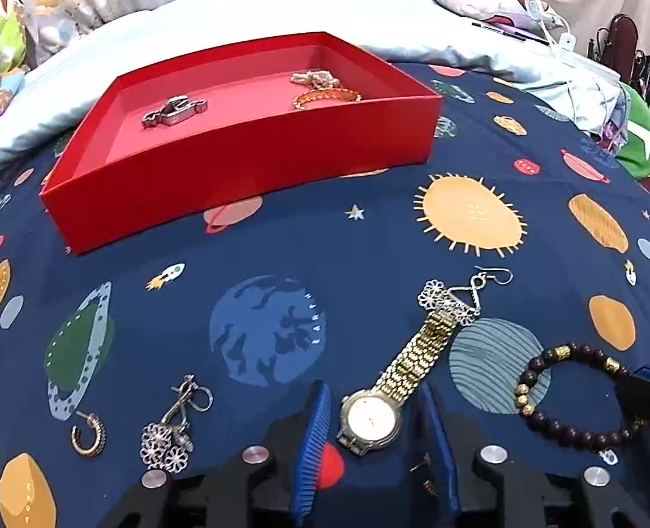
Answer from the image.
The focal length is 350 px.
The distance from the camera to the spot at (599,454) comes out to 10 cm.
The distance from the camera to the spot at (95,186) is 15 cm.
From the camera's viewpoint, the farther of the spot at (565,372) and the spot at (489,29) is the spot at (489,29).
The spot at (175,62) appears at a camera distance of 31 cm.
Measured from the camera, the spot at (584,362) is 13 cm away.
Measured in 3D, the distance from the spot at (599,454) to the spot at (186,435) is 17 cm.
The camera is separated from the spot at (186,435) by 11 cm.
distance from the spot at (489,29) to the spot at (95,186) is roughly 88 cm
